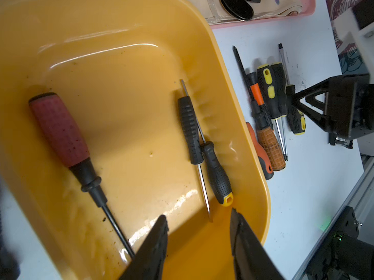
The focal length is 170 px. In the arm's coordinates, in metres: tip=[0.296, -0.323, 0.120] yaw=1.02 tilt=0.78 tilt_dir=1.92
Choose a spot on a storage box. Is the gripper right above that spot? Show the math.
Storage box: pixel (120, 13)
Spot straight below the gripper: (148, 185)
Offset right in the picture: about -0.039 m
Offset up in the picture: about 0.137 m
Picture right, in the arm's axes = (cos(yaw), sin(yaw)) = (cos(1.02), sin(1.02)) = (0.523, 0.852)
Picture up, in the arm's axes = (-sin(yaw), cos(yaw)) = (-0.852, 0.523)
Move = offset right * picture right + offset up * picture up = -0.039 * (0.523, 0.852) + 0.137 * (-0.852, 0.523) = (-0.137, 0.038) m
New position = tip + move = (0.296, -0.323) + (-0.137, 0.038) = (0.159, -0.285) m
Distance to move = sqrt((-0.137)^2 + 0.038^2) = 0.142 m
Lined up (within 0.02 m)? 0.142 >= 0.02, so no
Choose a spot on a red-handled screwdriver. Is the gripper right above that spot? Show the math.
Red-handled screwdriver: pixel (60, 129)
Spot straight below the gripper: (148, 185)
Offset right in the picture: about -0.074 m
Offset up in the picture: about 0.051 m
Picture right, in the arm's axes = (cos(yaw), sin(yaw)) = (cos(1.02), sin(1.02)) = (0.523, 0.852)
Picture up, in the arm's axes = (-sin(yaw), cos(yaw)) = (-0.852, 0.523)
Move = offset right * picture right + offset up * picture up = -0.074 * (0.523, 0.852) + 0.051 * (-0.852, 0.523) = (-0.082, -0.036) m
New position = tip + move = (0.296, -0.323) + (-0.082, -0.036) = (0.214, -0.359) m
Distance to move = sqrt((-0.082)^2 + (-0.036)^2) = 0.090 m
Lined up (within 0.02 m)? 0.090 >= 0.02, so no
